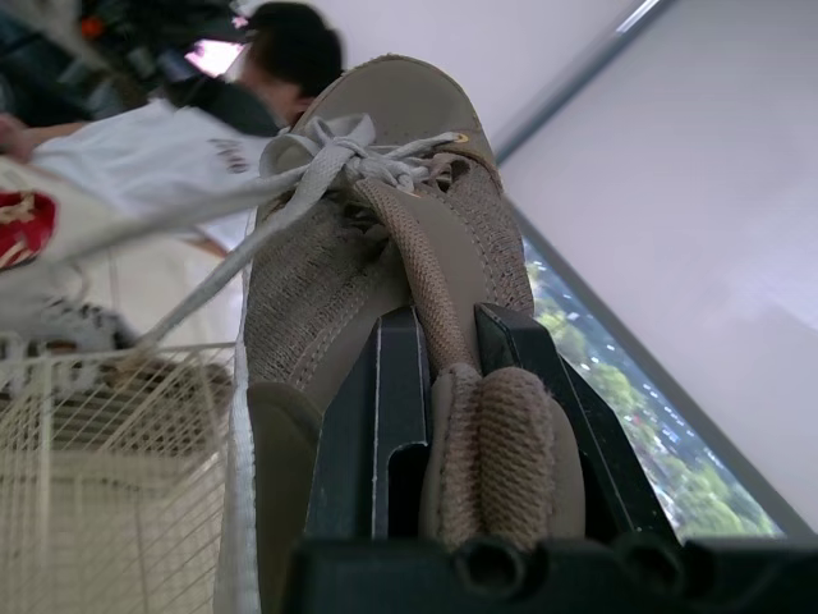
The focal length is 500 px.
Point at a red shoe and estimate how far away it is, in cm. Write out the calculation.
Pixel: (27, 211)
Edges: (28, 192), (28, 261)
Size in the image = 261 - 192 = 69 px
Actual size ≈ 6.3 cm
Depth = focal length × actual size / size in the image = 500 × 6.3 / 69 = 45.7 cm
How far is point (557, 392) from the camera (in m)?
0.068
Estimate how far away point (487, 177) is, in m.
0.145
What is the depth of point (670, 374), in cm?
82.9
